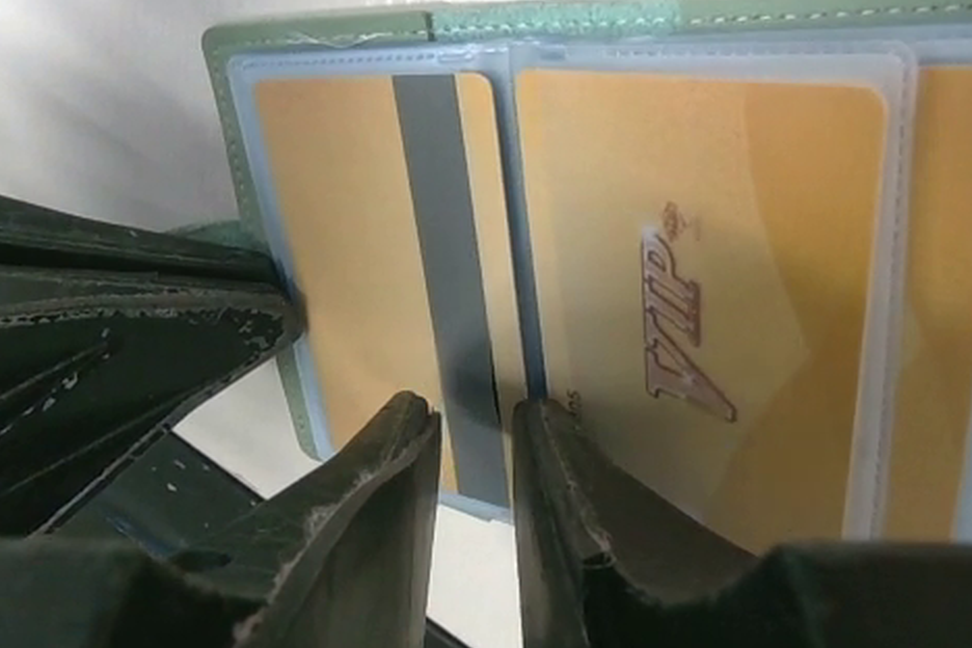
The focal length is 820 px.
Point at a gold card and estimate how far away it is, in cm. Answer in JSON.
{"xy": [703, 210], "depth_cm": 12.2}
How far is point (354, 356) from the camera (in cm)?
17.8
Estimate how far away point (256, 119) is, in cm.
16.4
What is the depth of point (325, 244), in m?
0.17
